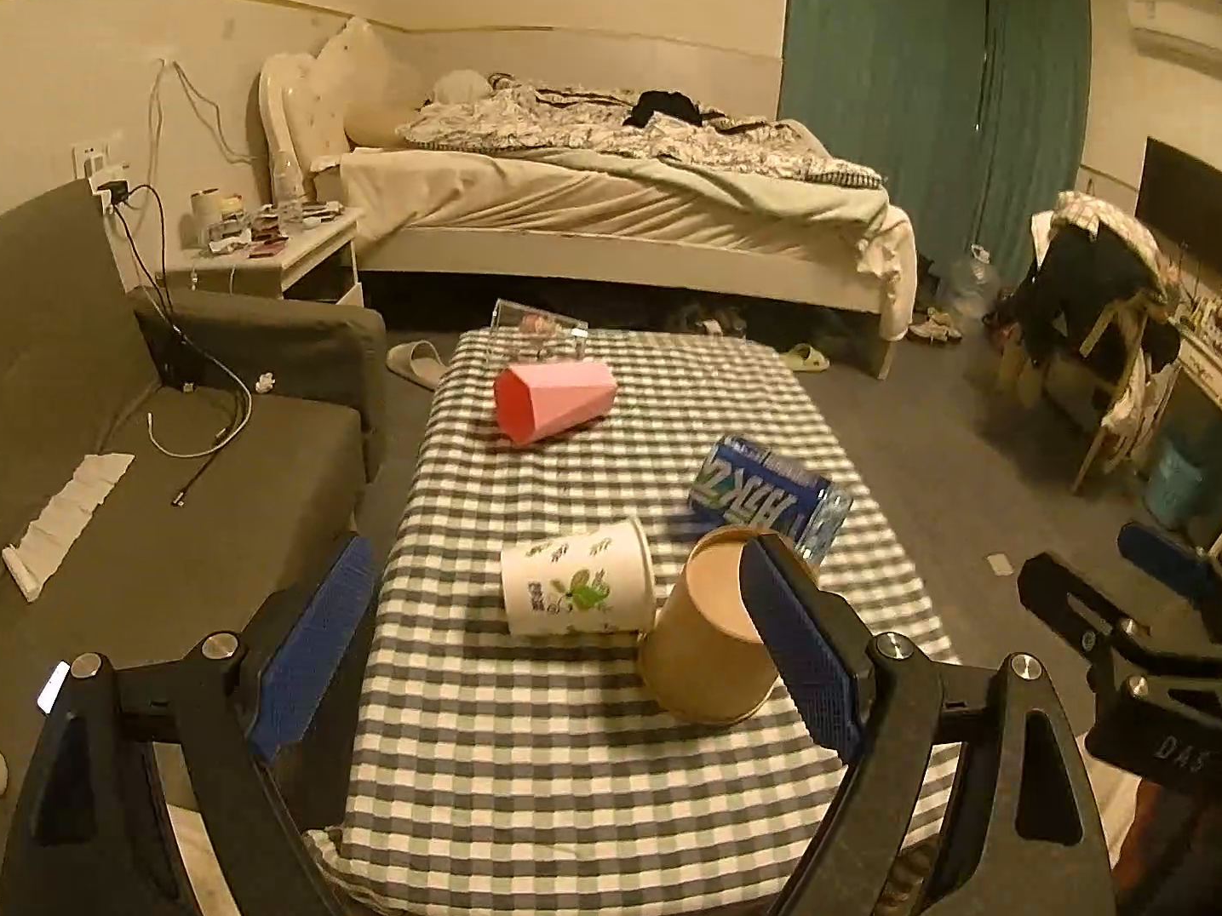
**Towing the pink cup at <553, 401> and the white printed paper cup at <579, 576> away from the lens together, is the pink cup at <553, 401> the trailing one?**
no

**If a flash went off at the camera, which object would its light reach last, the pink cup at <553, 401> or the white printed paper cup at <579, 576>?**
the pink cup

